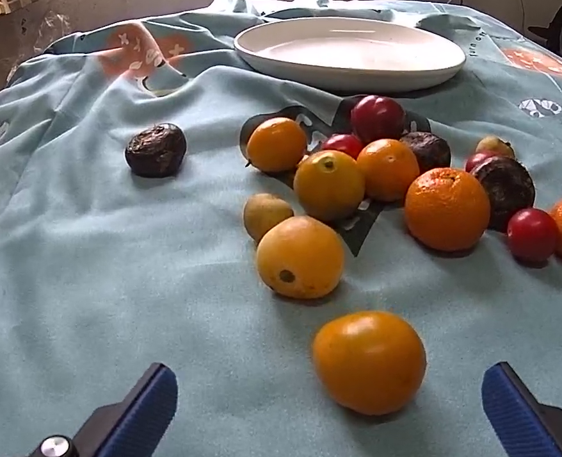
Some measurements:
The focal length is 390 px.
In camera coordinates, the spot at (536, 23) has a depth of 1.131 m.
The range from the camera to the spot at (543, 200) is 0.225 m.
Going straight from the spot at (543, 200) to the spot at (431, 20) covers 0.409 m.
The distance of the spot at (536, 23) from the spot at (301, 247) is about 1.582 m.
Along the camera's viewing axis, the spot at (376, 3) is 0.696 m out.
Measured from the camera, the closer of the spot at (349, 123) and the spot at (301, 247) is the spot at (301, 247).
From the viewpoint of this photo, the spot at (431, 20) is 0.503 m away.
